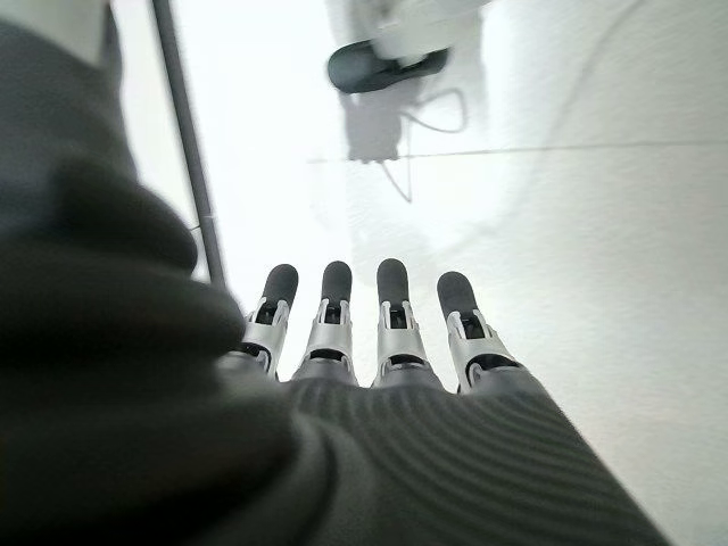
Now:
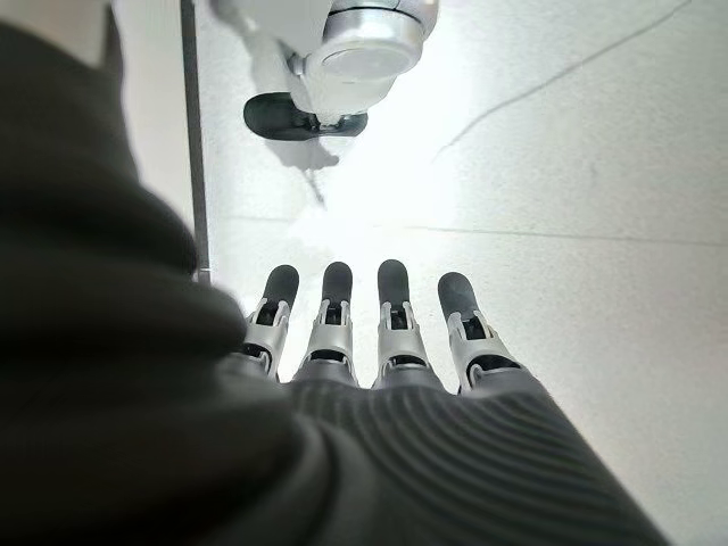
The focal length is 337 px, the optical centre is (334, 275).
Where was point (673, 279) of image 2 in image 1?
[678, 196]
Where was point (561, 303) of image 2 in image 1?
[539, 232]
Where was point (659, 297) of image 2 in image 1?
[660, 219]
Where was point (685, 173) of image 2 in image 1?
[681, 66]
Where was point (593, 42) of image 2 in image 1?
out of view
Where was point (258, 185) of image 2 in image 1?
[220, 136]
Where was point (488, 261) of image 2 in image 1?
[452, 192]
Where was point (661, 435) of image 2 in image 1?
[676, 382]
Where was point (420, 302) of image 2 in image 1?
[385, 241]
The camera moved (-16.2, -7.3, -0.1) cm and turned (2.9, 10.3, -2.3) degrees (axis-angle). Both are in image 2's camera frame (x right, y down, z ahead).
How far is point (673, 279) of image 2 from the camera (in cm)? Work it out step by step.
Same point in image 1: (678, 196)
Lens distortion: small
Corrected for the turn = (678, 196) rotated by (-2.9, -10.3, 2.3) degrees = (572, 234)
Disparity in x = 572 − 673 = -101 px
Pixels from centre = 572 − 334 = 238 px
Depth = (focal length × move right − pixels from centre × move ahead) / disparity = (337 × (-16.2) − 238 × (-0.1)) / (-101) = (-5459.4 − (-23.8)) / (-101) = -5435.6 / (-101) = 53.8 cm
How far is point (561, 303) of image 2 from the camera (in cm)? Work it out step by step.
Same point in image 1: (539, 232)
Lens distortion: small
Corrected for the turn = (539, 232) rotated by (-2.9, -10.3, 2.3) degrees = (464, 259)
Disparity in x = 464 − 561 = -97 px
Pixels from centre = 464 − 334 = 130 px
Depth = (focal length × move right − pixels from centre × move ahead) / disparity = (337 × (-16.2) − 130 × (-0.1)) / (-97) = (-5459.4 − (-13)) / (-97) = -5446.4 / (-97) = 56.1 cm
